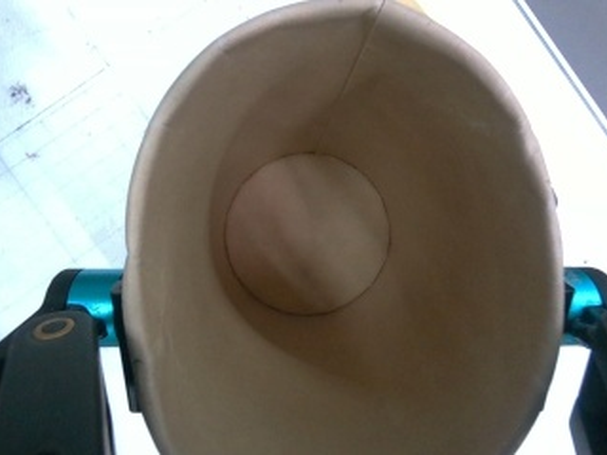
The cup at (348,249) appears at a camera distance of 13.4 centimeters.
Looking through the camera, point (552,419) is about 38.8 centimeters away.
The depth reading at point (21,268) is 34.4 centimeters.
